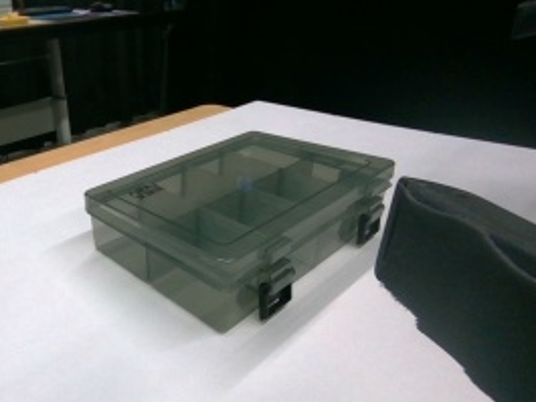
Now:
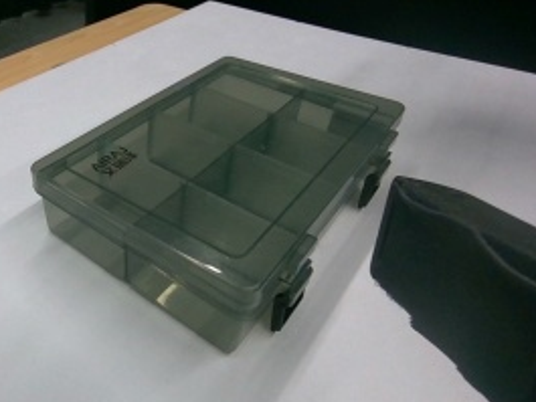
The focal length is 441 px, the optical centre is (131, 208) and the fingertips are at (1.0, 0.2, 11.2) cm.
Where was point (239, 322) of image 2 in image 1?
[225, 296]
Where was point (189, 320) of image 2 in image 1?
[195, 309]
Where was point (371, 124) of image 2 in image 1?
[359, 174]
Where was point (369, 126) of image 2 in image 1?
[356, 175]
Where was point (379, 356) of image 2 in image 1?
[352, 345]
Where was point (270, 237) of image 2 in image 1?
[250, 236]
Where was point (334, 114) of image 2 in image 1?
[340, 172]
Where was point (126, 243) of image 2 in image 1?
[146, 241]
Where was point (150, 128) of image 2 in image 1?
[183, 176]
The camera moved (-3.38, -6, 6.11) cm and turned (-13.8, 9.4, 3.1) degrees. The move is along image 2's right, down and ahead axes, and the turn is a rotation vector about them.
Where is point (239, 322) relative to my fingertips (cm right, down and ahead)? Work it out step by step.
In image 1: (225, 296)
Lens distortion: small
Without the rotation = (225, 296) rotated by (13.8, -9.4, -3.1) degrees = (152, 185)
Disparity in y = 185 - 322 = -137 px
Pixels from centre = 185 - 208 = -23 px
Depth = (focal length * move down - pixels from centre * move ahead) / disparity = (441 * (-6) - (-23) * 6.11) / (-137) = (-2646 - (-140.53)) / (-137) = -2505.47 / (-137) = 18.3 cm
Right of the camera = (x - centre x) * depth / focal length = (239 - 131) * 18.3 / 441 = 4.5 cm
Down from the camera = (y - centre y) * depth / focal length = (322 - 208) * 18.3 / 441 = 4.7 cm
From the fingertips = (right, down, depth) - fingertips = (4.5, 4.7, 18.3) - (1.0, 0.2, 11.2) = (3.5, 4.5, 7.1) cm
Between the fingers? no
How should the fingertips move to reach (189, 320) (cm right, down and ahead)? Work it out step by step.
In image 1: (195, 309)
Lens distortion: small
Without the rotation = (195, 309) rotated by (13.8, -9.4, -3.1) degrees = (124, 199)
Disparity in y = 199 - 320 = -121 px
Pixels from centre = 199 - 208 = -9 px
Depth = (focal length * move down - pixels from centre * move ahead) / disparity = (441 * (-6) - (-9) * 6.11) / (-121) = (-2646 - (-54.99)) / (-121) = -2591.01 / (-121) = 21.4 cm
Right of the camera = (x - centre x) * depth / focal length = (189 - 131) * 21.4 / 441 = 2.8 cm
Down from the camera = (y - centre y) * depth / focal length = (320 - 208) * 21.4 / 441 = 5.4 cm
From the fingertips = (right, down, depth) - fingertips = (2.8, 5.4, 21.4) - (1.0, 0.2, 11.2) = (1.8, 5.2, 10.2) cm
Between the fingers? no
